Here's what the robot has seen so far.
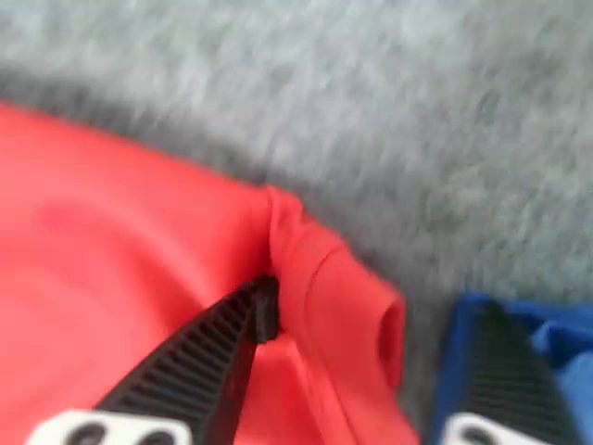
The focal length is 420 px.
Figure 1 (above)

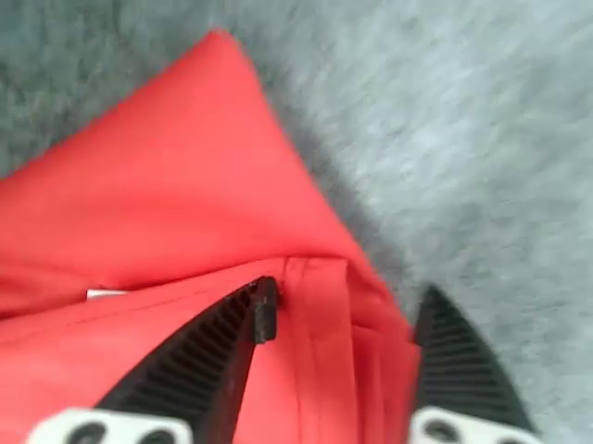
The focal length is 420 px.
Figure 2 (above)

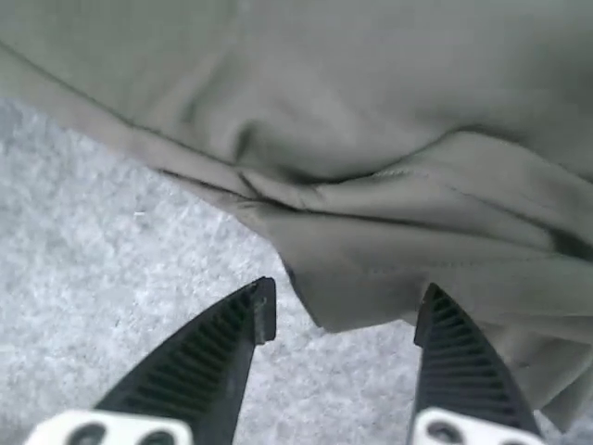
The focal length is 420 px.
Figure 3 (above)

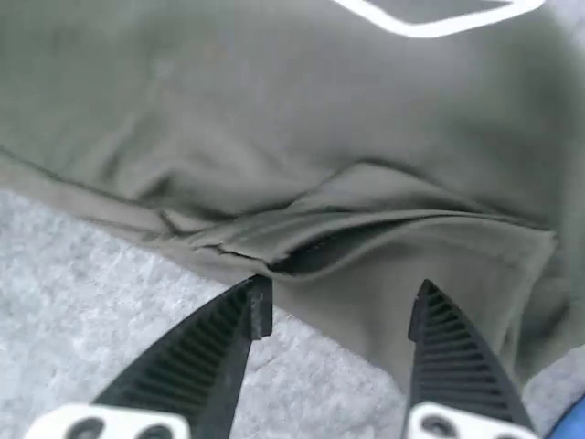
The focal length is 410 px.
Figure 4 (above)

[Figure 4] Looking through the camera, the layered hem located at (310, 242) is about 15.0 centimeters away.
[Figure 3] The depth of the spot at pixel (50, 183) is 14.7 centimeters.
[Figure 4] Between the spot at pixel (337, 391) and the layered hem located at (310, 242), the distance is 7.9 centimeters.
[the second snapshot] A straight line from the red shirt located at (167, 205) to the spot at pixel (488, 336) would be 12.4 centimeters long.
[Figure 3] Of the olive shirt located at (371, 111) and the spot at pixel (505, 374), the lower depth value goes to the spot at pixel (505, 374).
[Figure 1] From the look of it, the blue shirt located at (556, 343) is 11.1 centimeters from the camera.
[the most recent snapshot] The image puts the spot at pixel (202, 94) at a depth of 13.7 centimeters.
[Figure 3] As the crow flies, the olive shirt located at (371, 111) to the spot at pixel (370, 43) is 2.1 centimeters.
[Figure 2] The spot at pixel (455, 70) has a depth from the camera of 12.2 centimeters.
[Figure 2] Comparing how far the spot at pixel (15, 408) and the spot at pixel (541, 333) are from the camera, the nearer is the spot at pixel (15, 408).
